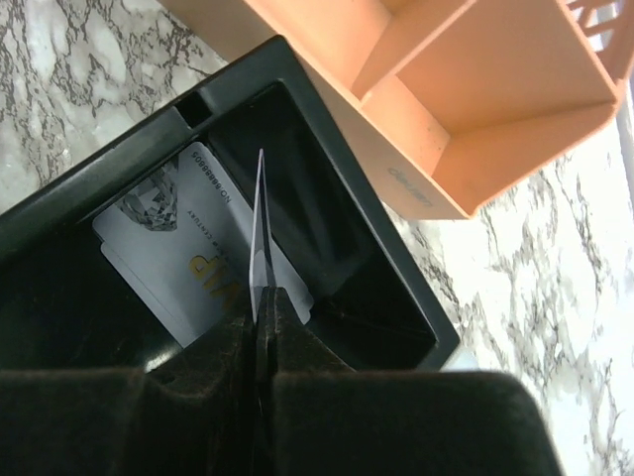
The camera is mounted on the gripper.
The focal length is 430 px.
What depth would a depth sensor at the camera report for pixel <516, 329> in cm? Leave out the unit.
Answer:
30.9
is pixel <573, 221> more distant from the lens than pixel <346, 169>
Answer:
Yes
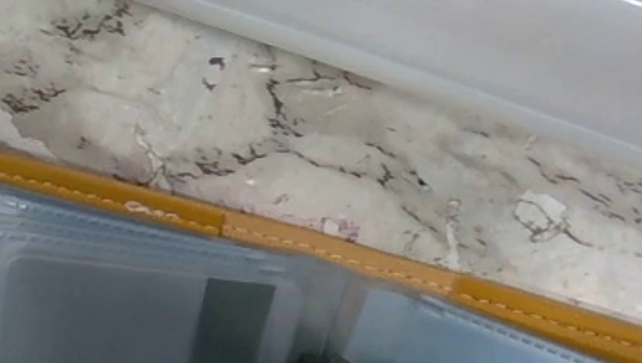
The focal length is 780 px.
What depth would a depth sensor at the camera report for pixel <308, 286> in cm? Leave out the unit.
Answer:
14.3
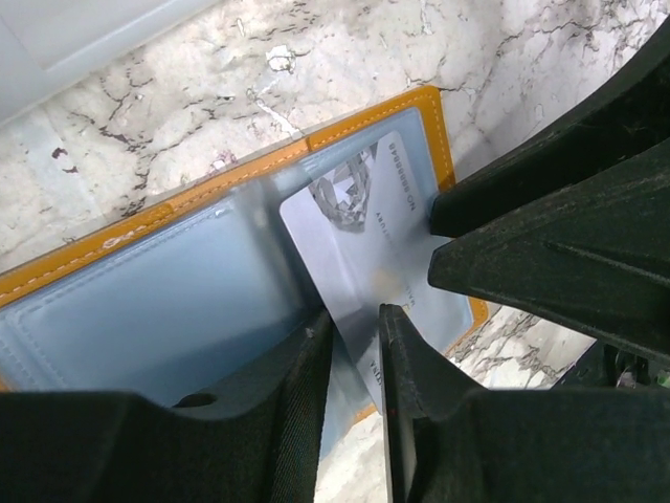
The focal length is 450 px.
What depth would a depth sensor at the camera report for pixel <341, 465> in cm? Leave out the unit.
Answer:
17.7
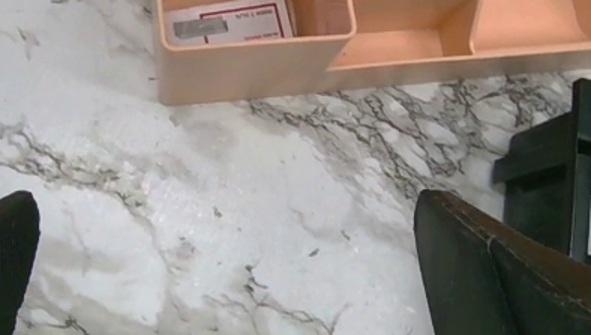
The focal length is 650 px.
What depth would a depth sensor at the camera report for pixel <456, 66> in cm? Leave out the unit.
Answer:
35.5
